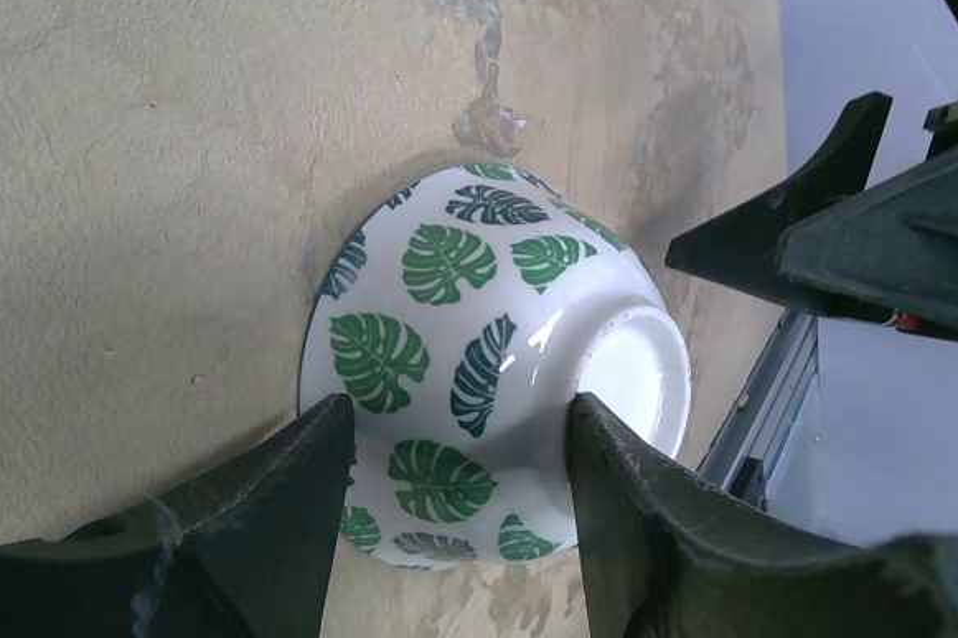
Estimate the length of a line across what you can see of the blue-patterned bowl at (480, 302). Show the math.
Physical span ≈ 10.1 cm
Edges: (422, 180), (554, 551)
Span in pixels = √((554 − 422)² + (551 − 180)²) = 394 px
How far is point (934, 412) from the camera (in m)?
0.572
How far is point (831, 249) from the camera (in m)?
0.176
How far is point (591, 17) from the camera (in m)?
0.251
